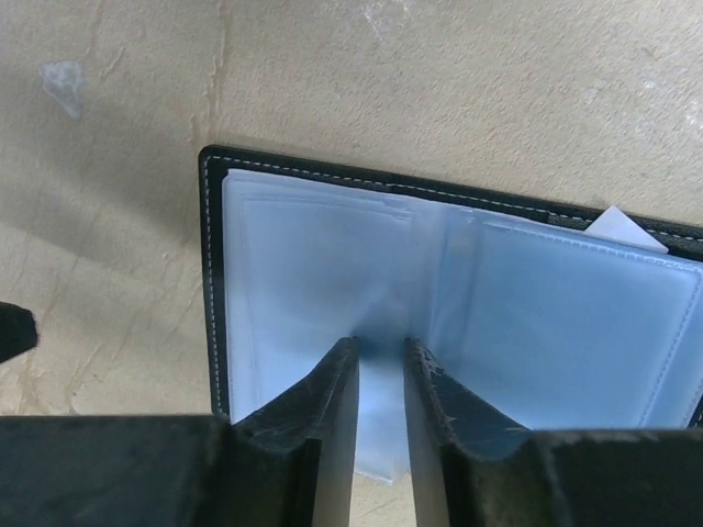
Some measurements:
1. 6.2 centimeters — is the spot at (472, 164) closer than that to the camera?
No
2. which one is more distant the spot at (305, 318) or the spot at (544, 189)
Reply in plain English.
Between the spot at (305, 318) and the spot at (544, 189), the one lying at greater depth is the spot at (305, 318).
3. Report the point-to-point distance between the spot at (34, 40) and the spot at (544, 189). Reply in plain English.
Measured in 3D, the distance from the spot at (34, 40) to the spot at (544, 189) is 15.9 centimeters.
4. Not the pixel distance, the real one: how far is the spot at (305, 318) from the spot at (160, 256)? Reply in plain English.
Taking depth into account, the spot at (305, 318) and the spot at (160, 256) are 5.7 centimeters apart.
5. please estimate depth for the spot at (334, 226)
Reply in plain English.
Measured from the camera, the spot at (334, 226) is 14.1 centimeters away.
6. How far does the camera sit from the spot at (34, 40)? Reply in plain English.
The distance from the camera to the spot at (34, 40) is 15.4 centimeters.
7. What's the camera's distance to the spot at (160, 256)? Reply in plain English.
The spot at (160, 256) lies at roughly 17.0 centimeters from the camera.
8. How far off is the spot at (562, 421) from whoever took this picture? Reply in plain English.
The spot at (562, 421) lies at roughly 13.6 centimeters from the camera.
